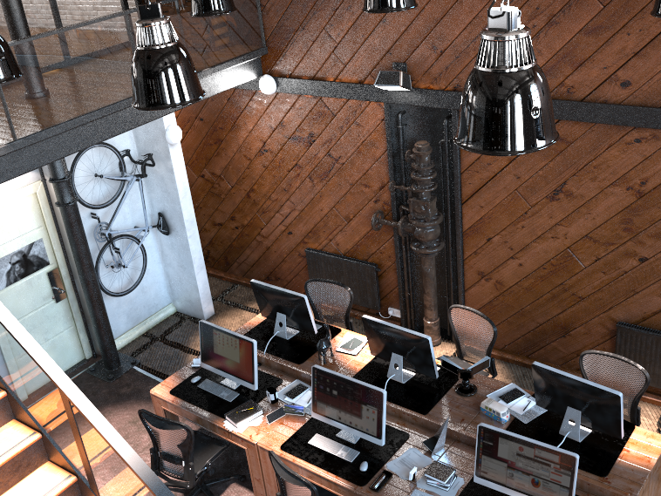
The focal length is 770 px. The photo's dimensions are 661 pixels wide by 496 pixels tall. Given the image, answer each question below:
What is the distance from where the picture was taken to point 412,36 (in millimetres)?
7300

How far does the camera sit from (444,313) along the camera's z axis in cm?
885

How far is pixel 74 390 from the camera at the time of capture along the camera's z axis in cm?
426

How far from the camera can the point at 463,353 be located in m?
7.56

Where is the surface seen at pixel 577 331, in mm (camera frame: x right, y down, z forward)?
(2435, 824, 7634)

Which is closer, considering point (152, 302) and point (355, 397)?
point (355, 397)

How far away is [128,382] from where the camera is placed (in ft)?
28.2

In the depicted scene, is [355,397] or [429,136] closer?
[355,397]

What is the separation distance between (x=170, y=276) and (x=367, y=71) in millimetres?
3713

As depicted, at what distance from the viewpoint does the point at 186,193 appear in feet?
29.4

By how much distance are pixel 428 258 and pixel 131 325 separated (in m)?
3.78

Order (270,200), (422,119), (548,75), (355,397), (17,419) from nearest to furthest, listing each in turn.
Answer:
(17,419) < (355,397) < (548,75) < (422,119) < (270,200)

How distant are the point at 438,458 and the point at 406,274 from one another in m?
2.94

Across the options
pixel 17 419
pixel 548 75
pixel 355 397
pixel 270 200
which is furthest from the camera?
pixel 270 200

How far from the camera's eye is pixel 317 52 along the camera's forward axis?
8.03 metres

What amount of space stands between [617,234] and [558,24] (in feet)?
6.31

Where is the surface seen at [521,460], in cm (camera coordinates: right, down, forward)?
(132, 146, 534)

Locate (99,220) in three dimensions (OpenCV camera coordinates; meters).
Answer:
(-2.56, -0.31, 8.57)

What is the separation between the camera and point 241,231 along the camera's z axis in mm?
9979

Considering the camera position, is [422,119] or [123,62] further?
[422,119]

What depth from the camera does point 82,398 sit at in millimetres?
4253

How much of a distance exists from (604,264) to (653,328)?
2.41 ft

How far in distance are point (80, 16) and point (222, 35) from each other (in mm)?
1910
